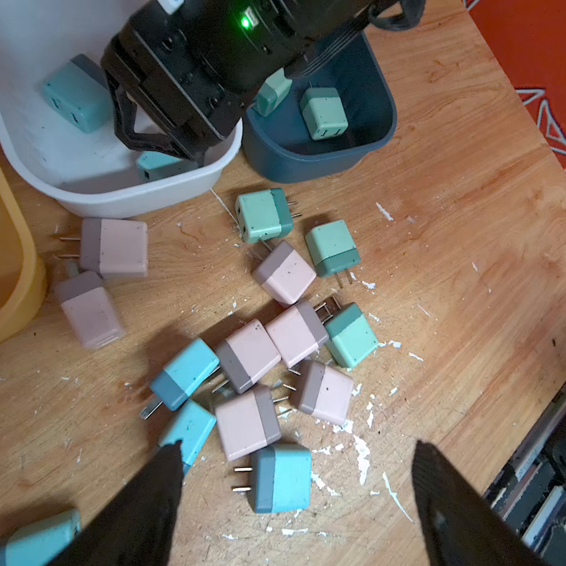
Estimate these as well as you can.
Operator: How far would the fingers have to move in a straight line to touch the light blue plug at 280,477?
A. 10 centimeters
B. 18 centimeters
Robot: B
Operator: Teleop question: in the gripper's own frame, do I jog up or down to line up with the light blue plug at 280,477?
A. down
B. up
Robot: A
